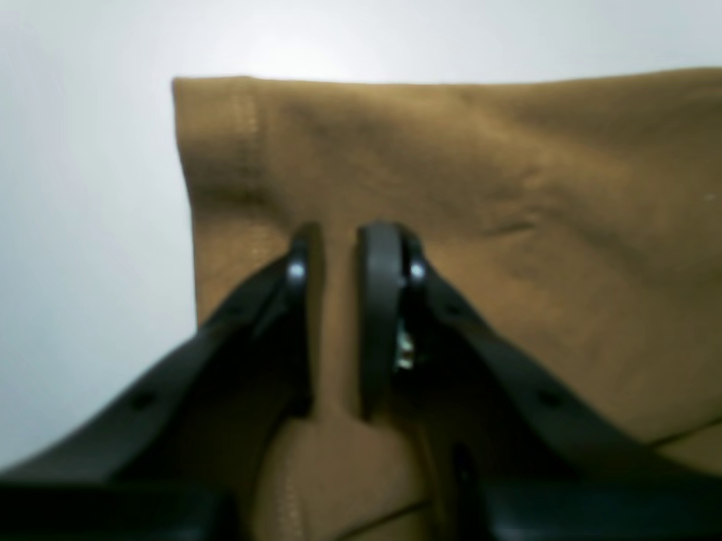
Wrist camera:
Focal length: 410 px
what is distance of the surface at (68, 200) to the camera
12.1 centimetres
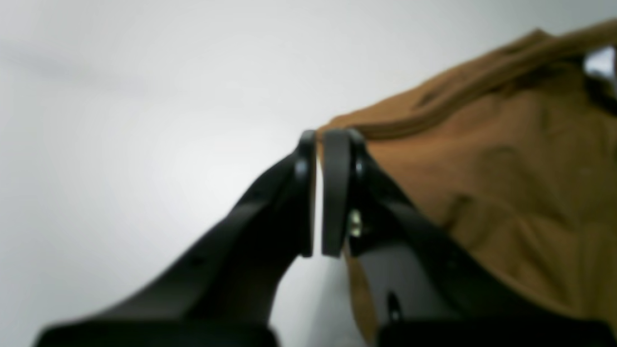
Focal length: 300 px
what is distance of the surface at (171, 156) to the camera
19.1 centimetres
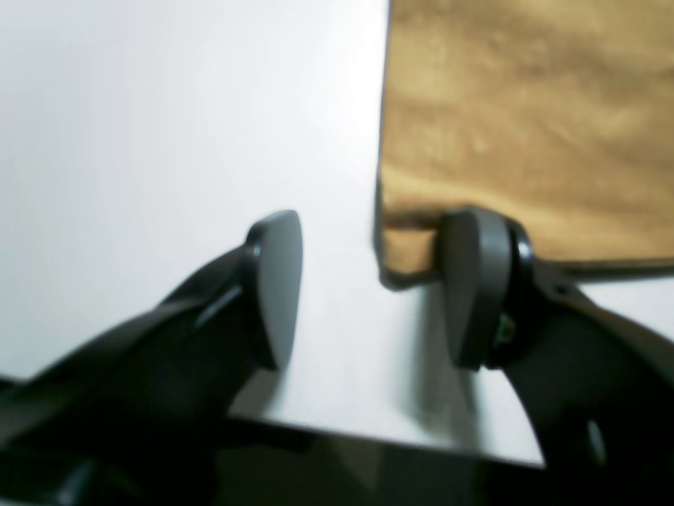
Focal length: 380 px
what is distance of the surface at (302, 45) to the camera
13.5 centimetres
